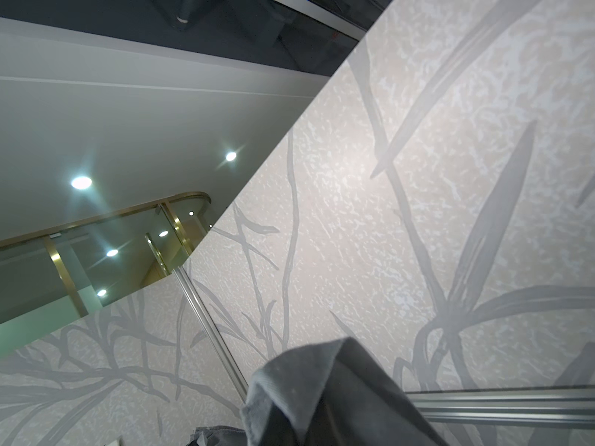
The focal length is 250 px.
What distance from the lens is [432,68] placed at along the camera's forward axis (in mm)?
333

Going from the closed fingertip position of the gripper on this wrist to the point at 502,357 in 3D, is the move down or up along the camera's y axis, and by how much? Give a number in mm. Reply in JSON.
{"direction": "down", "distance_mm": 145}

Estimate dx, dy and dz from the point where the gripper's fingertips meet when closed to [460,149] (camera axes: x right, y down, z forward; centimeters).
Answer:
(22.3, -14.5, 24.7)

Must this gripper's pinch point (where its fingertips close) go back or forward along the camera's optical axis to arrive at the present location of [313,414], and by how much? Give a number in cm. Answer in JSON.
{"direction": "back", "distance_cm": 2.9}

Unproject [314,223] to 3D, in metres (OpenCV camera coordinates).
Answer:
(0.035, 0.001, 0.528)

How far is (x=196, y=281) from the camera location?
922mm

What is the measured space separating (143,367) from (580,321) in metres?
1.016

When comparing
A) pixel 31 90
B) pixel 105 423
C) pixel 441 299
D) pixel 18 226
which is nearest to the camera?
pixel 441 299

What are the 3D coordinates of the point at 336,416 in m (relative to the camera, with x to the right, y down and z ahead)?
(0.013, 0.060, 0.082)

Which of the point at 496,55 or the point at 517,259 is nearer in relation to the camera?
the point at 496,55

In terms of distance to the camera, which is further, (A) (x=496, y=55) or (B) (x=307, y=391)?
(A) (x=496, y=55)

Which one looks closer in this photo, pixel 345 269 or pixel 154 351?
pixel 345 269

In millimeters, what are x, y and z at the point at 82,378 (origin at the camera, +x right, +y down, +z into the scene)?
(-602, 408, 695)

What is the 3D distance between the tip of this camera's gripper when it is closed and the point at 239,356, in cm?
92.4

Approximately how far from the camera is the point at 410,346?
480 mm

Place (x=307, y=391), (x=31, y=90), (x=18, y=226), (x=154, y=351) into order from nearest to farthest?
(x=307, y=391) → (x=154, y=351) → (x=31, y=90) → (x=18, y=226)

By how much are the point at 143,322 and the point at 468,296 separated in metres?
0.922

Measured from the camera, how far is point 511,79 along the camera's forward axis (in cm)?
29.3

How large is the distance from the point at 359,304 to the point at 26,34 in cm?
157.5

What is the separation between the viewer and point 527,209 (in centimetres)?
32.0

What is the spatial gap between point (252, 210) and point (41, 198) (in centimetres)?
200.5

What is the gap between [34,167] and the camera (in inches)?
59.32

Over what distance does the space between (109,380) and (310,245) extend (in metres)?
0.715

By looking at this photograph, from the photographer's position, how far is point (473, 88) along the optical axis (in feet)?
1.033

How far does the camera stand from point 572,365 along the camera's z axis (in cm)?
34.0

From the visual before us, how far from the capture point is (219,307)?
34.96 inches

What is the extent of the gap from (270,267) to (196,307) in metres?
0.460
